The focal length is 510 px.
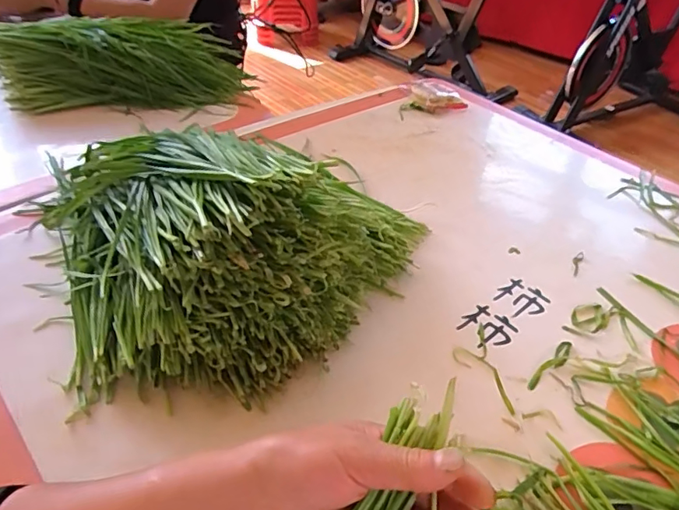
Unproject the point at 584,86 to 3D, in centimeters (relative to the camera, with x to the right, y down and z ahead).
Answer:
(108.5, -74.3, 218.2)

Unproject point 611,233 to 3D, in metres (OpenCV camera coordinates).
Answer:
(0.320, -0.025, 0.576)

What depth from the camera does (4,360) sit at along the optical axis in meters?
0.429

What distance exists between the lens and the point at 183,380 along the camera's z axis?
40.6 cm

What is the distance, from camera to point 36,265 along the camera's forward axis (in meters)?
0.507

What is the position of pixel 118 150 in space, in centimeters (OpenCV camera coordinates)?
(-19.6, -9.3, 47.5)

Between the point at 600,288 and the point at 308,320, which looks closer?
the point at 308,320

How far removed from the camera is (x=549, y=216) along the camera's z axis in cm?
60.5

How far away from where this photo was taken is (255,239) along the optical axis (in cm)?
39.1

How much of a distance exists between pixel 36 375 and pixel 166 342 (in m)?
0.116

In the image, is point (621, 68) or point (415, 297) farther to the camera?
point (621, 68)

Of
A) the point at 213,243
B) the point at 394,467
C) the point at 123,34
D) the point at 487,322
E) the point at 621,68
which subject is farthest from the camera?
the point at 621,68

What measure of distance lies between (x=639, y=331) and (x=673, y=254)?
5.84 inches

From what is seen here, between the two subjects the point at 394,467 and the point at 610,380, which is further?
the point at 610,380

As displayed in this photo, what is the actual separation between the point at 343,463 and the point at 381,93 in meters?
0.691

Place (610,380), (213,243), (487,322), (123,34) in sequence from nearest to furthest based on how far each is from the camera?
1. (213,243)
2. (610,380)
3. (487,322)
4. (123,34)

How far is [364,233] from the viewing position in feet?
1.476

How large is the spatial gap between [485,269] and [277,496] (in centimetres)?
34.8

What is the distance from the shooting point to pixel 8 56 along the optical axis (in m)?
0.733

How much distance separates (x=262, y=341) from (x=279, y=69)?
8.486 feet

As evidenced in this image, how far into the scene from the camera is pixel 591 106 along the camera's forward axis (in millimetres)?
2360

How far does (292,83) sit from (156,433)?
2626mm

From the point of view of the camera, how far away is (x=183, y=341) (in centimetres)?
38.0
